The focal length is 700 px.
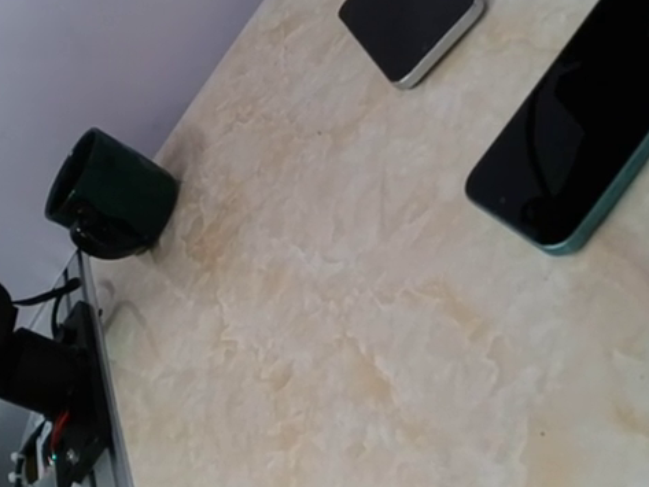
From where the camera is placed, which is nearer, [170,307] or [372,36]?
[372,36]

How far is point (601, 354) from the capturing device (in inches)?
9.32

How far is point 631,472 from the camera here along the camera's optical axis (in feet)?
0.68

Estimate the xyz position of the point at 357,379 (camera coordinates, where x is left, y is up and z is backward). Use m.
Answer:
(-0.016, -0.064, -0.326)

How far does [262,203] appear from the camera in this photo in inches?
18.65

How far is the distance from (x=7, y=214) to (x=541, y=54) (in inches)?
22.93

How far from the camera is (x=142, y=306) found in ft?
1.81

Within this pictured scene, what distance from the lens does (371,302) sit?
34.4cm

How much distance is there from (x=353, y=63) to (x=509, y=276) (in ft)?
0.76

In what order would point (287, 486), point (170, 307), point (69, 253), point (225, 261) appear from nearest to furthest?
1. point (287, 486)
2. point (225, 261)
3. point (170, 307)
4. point (69, 253)

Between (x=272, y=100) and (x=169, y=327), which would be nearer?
(x=169, y=327)

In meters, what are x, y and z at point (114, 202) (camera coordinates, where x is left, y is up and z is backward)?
(0.171, 0.034, -0.557)

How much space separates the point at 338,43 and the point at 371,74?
2.71 inches

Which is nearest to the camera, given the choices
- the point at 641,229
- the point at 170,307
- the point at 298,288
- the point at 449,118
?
the point at 641,229

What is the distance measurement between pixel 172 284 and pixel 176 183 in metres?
0.12

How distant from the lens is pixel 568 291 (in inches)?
10.22

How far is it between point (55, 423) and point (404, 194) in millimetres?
364

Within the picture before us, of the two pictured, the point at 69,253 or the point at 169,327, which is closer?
the point at 169,327

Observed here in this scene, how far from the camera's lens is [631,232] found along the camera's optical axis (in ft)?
0.82

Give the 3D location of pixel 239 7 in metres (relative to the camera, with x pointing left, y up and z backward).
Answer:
(0.086, 0.240, -0.688)

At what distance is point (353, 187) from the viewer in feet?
1.31

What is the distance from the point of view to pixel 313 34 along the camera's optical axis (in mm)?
535

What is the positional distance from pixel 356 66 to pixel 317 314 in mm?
182
